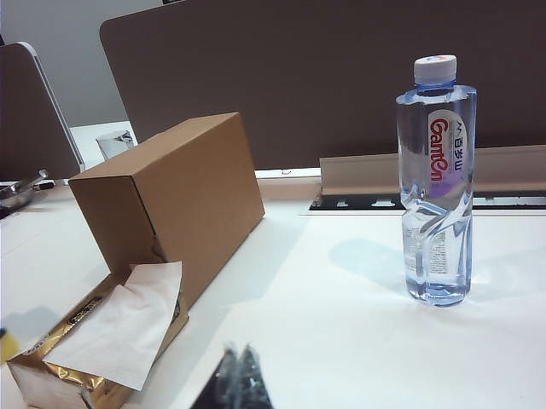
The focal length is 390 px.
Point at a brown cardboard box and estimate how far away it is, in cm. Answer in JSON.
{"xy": [177, 198], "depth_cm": 42.9}
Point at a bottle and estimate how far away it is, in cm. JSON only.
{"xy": [437, 111], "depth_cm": 30.1}
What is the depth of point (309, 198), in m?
0.678
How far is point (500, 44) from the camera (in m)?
0.543
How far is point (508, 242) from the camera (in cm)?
45.7
